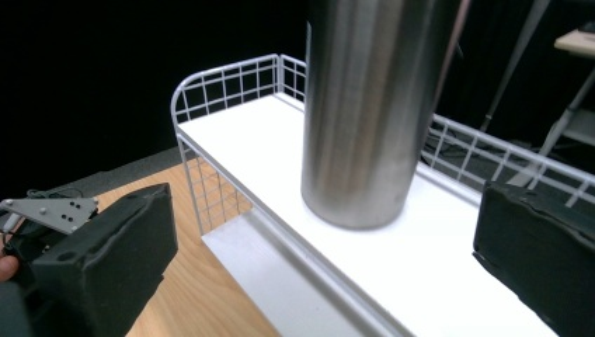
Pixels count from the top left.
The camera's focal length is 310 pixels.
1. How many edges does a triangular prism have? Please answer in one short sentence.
A triangular prism has nine edges.
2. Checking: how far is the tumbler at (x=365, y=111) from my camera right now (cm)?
roughly 17.0 centimeters
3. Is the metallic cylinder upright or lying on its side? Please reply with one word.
Upright
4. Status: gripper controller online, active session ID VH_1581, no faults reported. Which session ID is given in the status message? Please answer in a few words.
Session ID VH_1581
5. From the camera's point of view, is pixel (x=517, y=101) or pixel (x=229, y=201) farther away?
pixel (x=517, y=101)
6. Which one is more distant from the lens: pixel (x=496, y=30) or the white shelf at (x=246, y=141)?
pixel (x=496, y=30)
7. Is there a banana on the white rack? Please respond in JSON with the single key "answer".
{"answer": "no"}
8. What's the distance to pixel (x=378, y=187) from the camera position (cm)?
roughly 20.1 centimeters
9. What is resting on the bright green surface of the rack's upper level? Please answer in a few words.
The surface is white; a metallic cylinder rests there.
